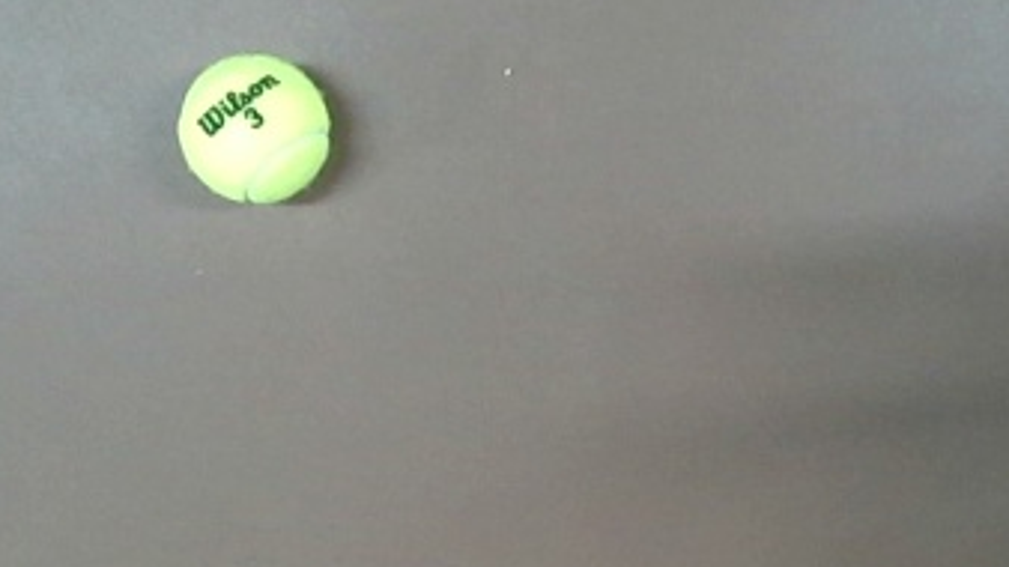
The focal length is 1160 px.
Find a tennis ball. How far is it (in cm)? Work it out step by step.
Position in the image: (252, 120)
Opposite edges: (177, 128), (329, 128)
Span in the image = 329 − 177 = 152 px
Real span ≈ 6.8 cm
Distance = focal length × real span ÷ span in the image = 1160 × 6.8 ÷ 152 = 51.9 cm
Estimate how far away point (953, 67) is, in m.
0.572
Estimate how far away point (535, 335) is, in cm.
59.0
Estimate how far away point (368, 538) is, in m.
0.606
